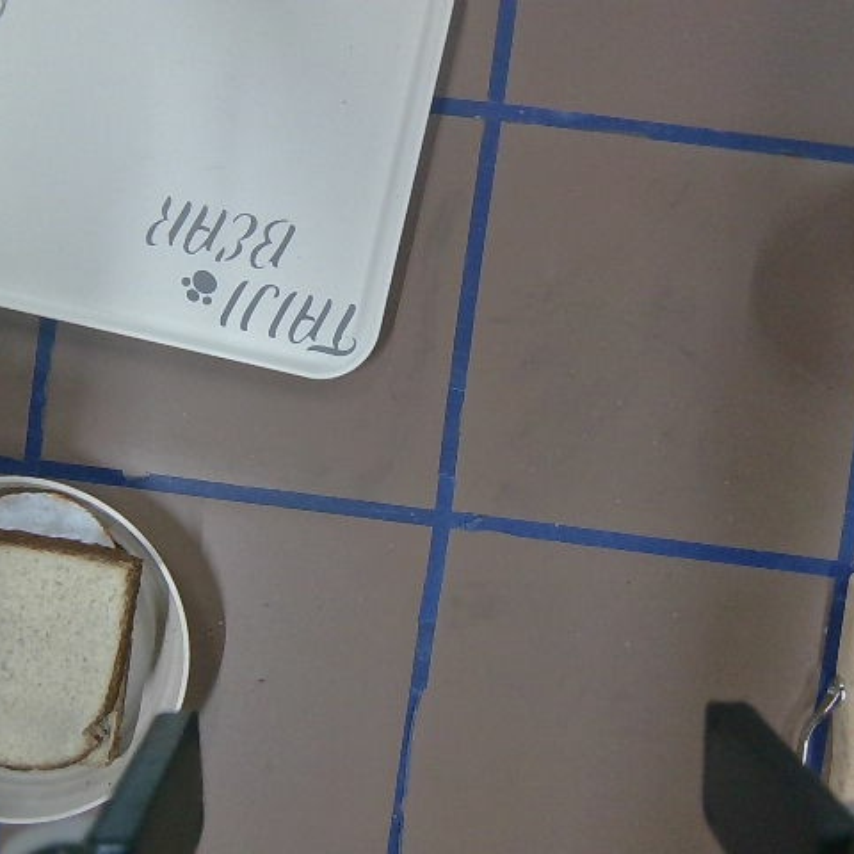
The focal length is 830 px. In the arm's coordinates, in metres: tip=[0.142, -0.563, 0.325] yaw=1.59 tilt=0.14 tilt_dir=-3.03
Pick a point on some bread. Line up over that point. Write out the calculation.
Bread: at (32, 609)
Spot straight below the gripper: (417, 543)
Offset right in the image ~ -0.210 m
Offset up in the image ~ -0.027 m
Image right, in the arm's axes = (cos(yaw), sin(yaw)) = (cos(1.59), sin(1.59)) = (-0.019, 1.000)
Image up, in the arm's axes = (-sin(yaw), cos(yaw)) = (-1.000, -0.019)
Move = offset right * image right + offset up * image up = -0.210 * (-0.019, 1.000) + (-0.027) * (-1.000, -0.019) = (0.031, -0.209) m
Target = tip + move = (0.142, -0.563) + (0.031, -0.209) = (0.173, -0.772) m
Distance to move = sqrt(0.031**2 + (-0.209)**2) = 0.211 m
Lined up to begin with (within 0.02 m)? 0.211 >= 0.02, so no
